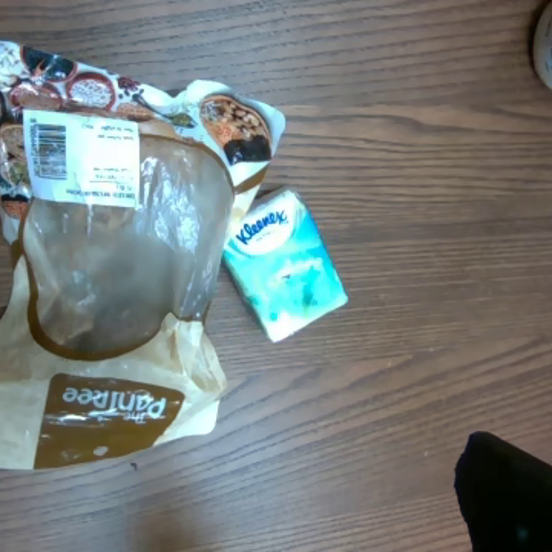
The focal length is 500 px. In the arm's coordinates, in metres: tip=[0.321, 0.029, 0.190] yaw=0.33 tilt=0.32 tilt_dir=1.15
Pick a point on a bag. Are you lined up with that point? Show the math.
Bag: at (101, 292)
Where the gripper would land: (146, 276)
Gap right in the image ≈ -0.022 m
Gap up in the image ≈ -0.008 m
Image right, in the arm's axes = (cos(yaw), sin(yaw)) = (cos(0.33), sin(0.33)) = (0.946, 0.324)
Image up, in the arm's axes = (-sin(yaw), cos(yaw)) = (-0.324, 0.946)
Move = gap right · image right + gap up · image up = -0.022 · (0.946, 0.324) + (-0.008) · (-0.324, 0.946) = (-0.018, -0.015) m
Target = tip + move = (0.321, 0.029) + (-0.018, -0.015) = (0.303, 0.014) m
Length of the move = √((-0.018)² + (-0.015)²) = 0.023 m
Lined up (within 0.02 m)? 0.023 ≥ 0.02, so no
